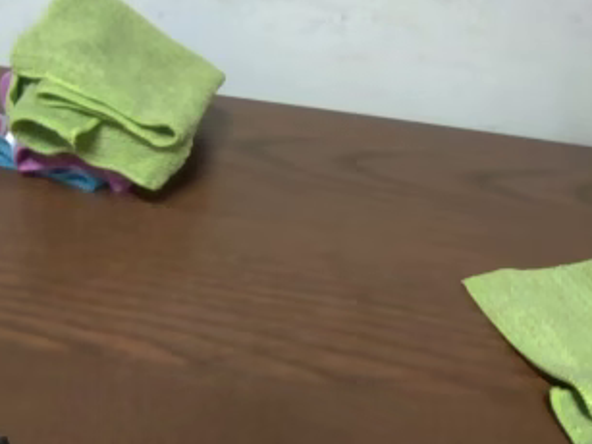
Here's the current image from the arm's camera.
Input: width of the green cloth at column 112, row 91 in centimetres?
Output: 13
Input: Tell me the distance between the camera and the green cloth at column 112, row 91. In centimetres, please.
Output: 41
